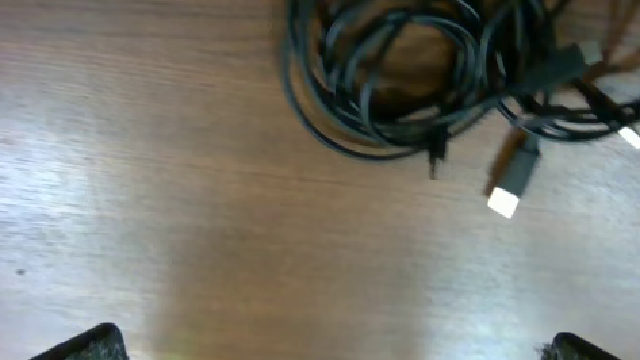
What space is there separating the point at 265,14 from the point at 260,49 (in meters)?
0.015

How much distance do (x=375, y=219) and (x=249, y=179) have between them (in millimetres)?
73

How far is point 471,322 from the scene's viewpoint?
286 mm

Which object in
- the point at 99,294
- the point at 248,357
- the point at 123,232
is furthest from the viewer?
the point at 248,357

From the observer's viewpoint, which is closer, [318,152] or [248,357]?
[318,152]

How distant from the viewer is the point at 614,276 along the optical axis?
25.7 cm

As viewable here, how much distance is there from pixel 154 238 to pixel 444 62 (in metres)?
0.190

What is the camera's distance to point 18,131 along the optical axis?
0.233m

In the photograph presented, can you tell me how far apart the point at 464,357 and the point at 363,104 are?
0.215 meters

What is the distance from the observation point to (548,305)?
0.896 feet

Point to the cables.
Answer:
(506, 46)

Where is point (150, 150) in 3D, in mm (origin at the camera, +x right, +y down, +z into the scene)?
(-87, -15, 234)

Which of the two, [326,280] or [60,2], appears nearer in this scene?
[60,2]

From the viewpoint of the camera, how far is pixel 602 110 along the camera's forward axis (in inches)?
7.48

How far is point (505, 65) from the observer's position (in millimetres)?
182

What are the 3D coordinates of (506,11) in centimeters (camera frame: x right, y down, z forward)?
(7.4, -6.7, 17.2)

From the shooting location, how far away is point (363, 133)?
204 millimetres

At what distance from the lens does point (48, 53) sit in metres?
0.210
